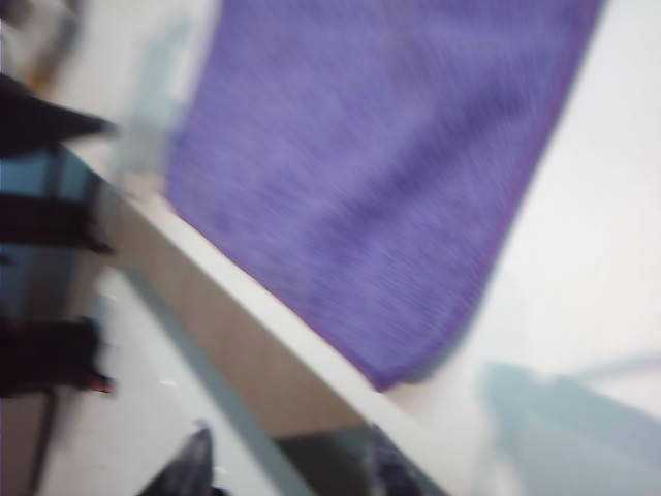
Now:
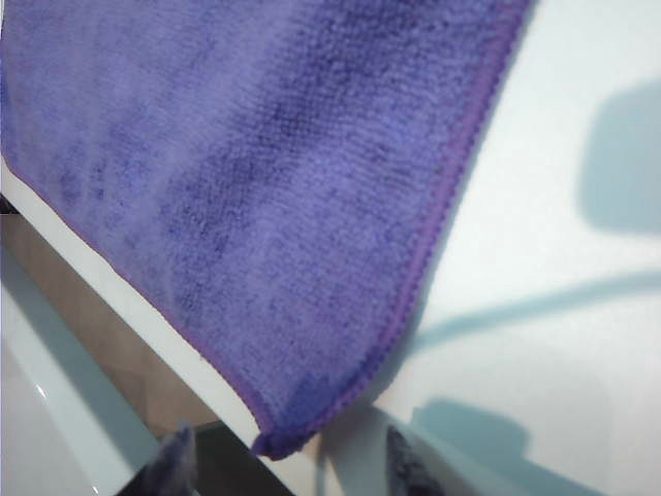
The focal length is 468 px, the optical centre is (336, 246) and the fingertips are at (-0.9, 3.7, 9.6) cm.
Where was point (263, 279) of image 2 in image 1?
[373, 282]
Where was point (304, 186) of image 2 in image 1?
[408, 221]
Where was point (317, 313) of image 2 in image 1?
[410, 303]
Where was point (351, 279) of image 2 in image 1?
[436, 280]
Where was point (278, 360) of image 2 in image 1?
[379, 337]
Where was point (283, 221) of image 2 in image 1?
[391, 244]
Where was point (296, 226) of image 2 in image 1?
[399, 247]
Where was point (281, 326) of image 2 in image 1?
[383, 314]
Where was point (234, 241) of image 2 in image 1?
[355, 257]
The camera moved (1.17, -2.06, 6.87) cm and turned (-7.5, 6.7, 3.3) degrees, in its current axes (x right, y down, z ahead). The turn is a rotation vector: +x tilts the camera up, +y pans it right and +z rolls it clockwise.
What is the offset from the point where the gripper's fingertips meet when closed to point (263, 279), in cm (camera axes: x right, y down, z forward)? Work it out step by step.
In image 1: (373, 282)
Lens distortion: small
Corrected for the turn = (373, 282) rotated by (7.5, -6.7, -3.3) degrees = (318, 220)
Disparity in y = 220 - 279 = -59 px
Pixels from centre = 220 - 246 = -26 px
Depth = (focal length * move down - pixels from centre * move ahead) / disparity = (468 * (-2.06) - (-26) * 6.87) / (-59) = (-964.08 - (-178.62)) / (-59) = -785.46 / (-59) = 13.3 cm
Right of the camera = (x - centre x) * depth / focal length = (263 - 336) * 13.3 / 468 = -2.1 cm
Down from the camera = (y - centre y) * depth / focal length = (279 - 246) * 13.3 / 468 = 0.9 cm
From the fingertips = (right, down, depth) - fingertips = (-2.1, 0.9, 13.3) - (-0.9, 3.7, 9.6) = (-1.2, -2.8, 3.7) cm
Between the fingers? no
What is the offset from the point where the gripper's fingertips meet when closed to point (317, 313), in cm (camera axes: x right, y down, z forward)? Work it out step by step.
In image 1: (410, 303)
Lens distortion: small
Corrected for the turn = (410, 303) rotated by (7.5, -6.7, -3.3) degrees = (356, 238)
Disparity in y = 238 - 313 = -75 px
Pixels from centre = 238 - 246 = -8 px
Depth = (focal length * move down - pixels from centre * move ahead) / disparity = (468 * (-2.06) - (-8) * 6.87) / (-75) = (-964.08 - (-54.96)) / (-75) = -909.12 / (-75) = 12.1 cm
Right of the camera = (x - centre x) * depth / focal length = (317 - 336) * 12.1 / 468 = -0.5 cm
Down from the camera = (y - centre y) * depth / focal length = (313 - 246) * 12.1 / 468 = 1.7 cm
From the fingertips = (right, down, depth) - fingertips = (-0.5, 1.7, 12.1) - (-0.9, 3.7, 9.6) = (0.4, -2.0, 2.5) cm
Between the fingers? no
